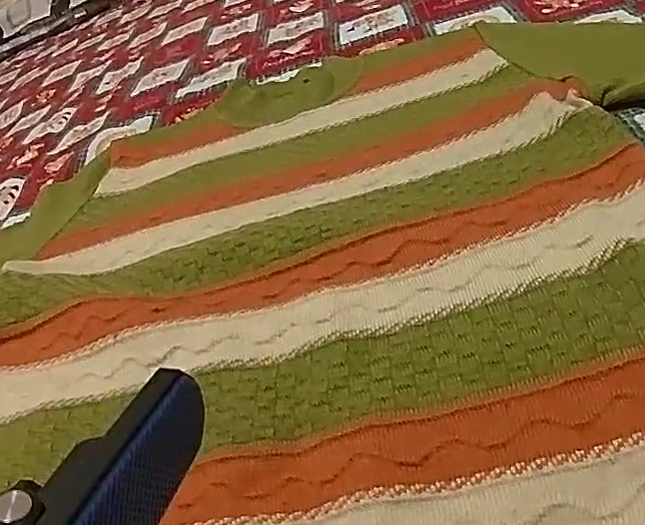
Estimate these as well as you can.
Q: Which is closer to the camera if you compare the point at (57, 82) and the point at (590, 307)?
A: The point at (590, 307)
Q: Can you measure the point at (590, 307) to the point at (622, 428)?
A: 5.7 cm
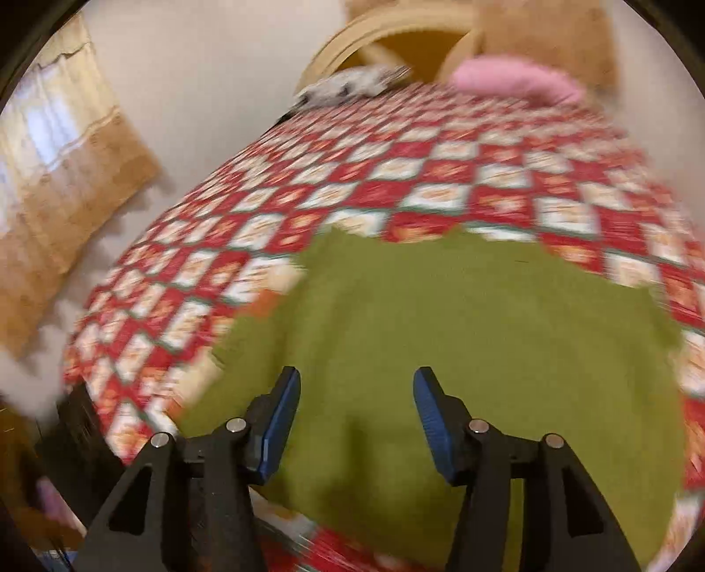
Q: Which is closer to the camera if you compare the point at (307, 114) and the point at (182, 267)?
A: The point at (182, 267)
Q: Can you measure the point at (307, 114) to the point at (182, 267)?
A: 110.5 cm
